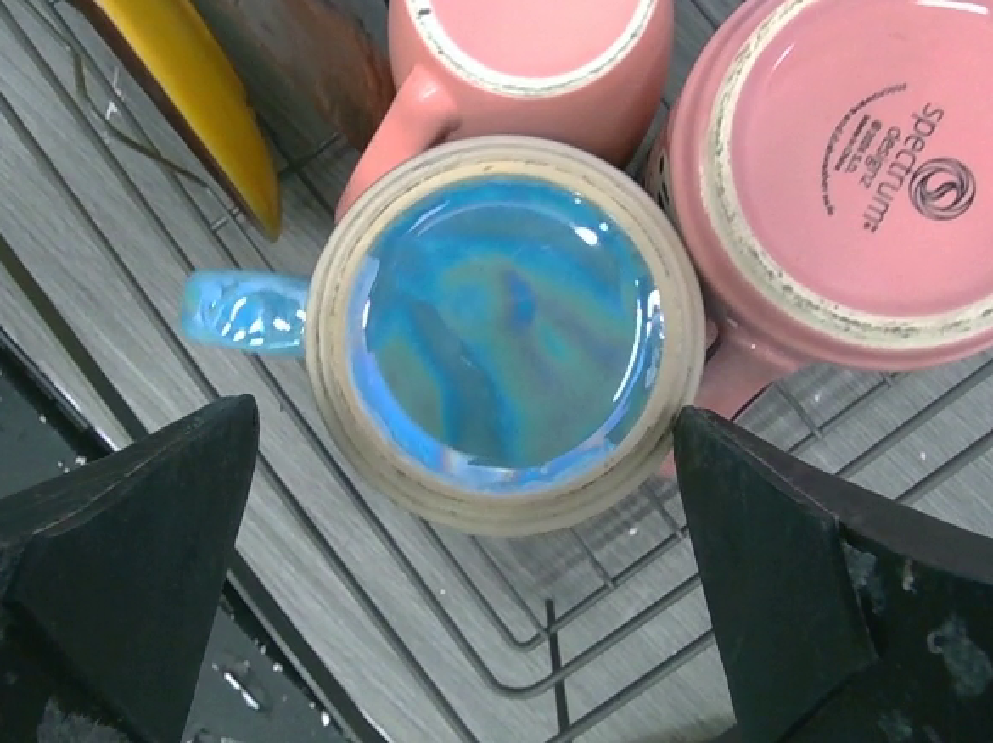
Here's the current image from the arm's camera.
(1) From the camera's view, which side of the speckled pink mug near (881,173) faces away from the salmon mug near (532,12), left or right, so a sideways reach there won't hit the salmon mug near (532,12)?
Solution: right
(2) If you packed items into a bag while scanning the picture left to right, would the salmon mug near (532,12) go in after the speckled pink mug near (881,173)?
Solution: no
